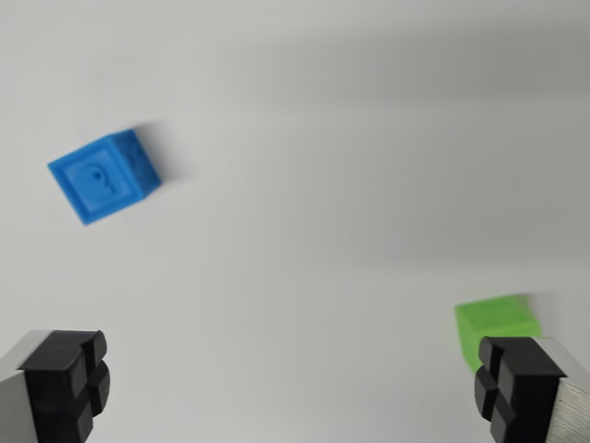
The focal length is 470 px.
Operator: Determine the distance from pixel (x=70, y=233) to pixel (x=574, y=101). (Unit: cm) Digits only.
Robot: 45.0
Operator: Would you say pixel (x=489, y=134) or pixel (x=234, y=387) is farther from the camera?
Robot: pixel (x=234, y=387)
Operator: how far between pixel (x=536, y=262) and pixel (x=478, y=185)
(Unit: cm) Digits only.
Robot: 9.3
Operator: Camera distance of pixel (x=171, y=188) (cm)? Digits only.
Robot: 41.2
Operator: How far from the camera would you say pixel (x=574, y=101) is (cm)? Digits only.
Robot: 38.9
Operator: Depth of pixel (x=70, y=233) from the viewer (cm)? Digits only.
Robot: 42.4
